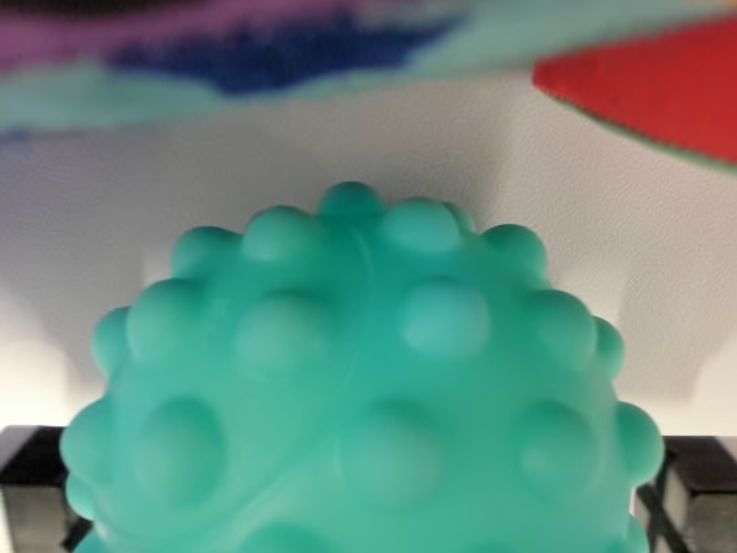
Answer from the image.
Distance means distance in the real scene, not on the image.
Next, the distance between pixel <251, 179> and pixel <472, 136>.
0.036 m.

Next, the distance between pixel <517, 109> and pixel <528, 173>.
0.010 m.

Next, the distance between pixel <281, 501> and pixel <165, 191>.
0.061 m.

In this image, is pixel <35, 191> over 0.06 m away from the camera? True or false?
True.

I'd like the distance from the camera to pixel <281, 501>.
0.065 m.

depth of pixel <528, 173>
0.106 m.

